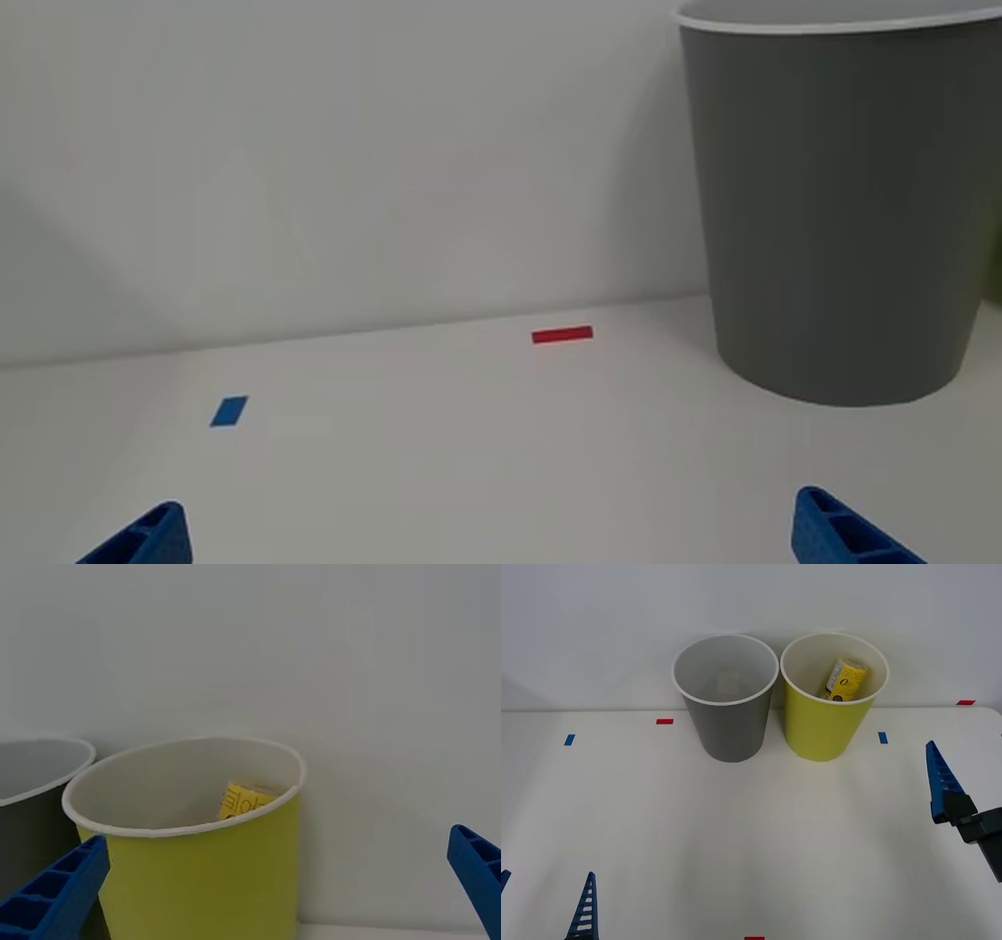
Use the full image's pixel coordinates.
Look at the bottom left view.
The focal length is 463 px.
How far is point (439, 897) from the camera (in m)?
0.501
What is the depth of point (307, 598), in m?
0.427
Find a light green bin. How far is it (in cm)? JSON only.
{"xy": [201, 920], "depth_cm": 33.5}
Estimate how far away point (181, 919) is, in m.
0.332
